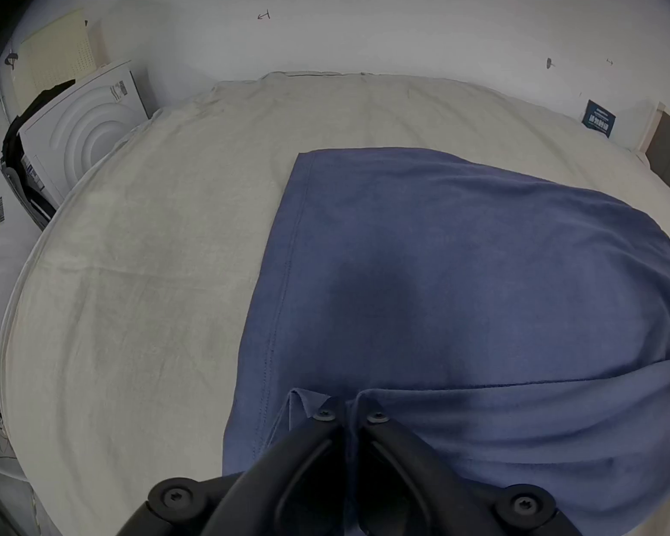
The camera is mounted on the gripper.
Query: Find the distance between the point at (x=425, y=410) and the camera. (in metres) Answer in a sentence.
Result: The point at (x=425, y=410) appears at a camera distance of 0.100 metres.
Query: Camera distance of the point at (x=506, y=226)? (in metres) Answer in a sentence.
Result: The point at (x=506, y=226) sits 0.157 metres from the camera.
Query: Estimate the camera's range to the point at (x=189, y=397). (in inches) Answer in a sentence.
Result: Seen from the camera, the point at (x=189, y=397) lies at a depth of 4.5 inches.
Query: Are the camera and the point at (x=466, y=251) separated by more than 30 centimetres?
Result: no
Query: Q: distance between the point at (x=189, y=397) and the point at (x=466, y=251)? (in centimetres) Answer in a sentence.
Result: The distance of the point at (x=189, y=397) from the point at (x=466, y=251) is about 19.6 centimetres.
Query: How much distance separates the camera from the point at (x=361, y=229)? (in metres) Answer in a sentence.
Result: In this image, the depth of the point at (x=361, y=229) is roughly 0.167 metres.
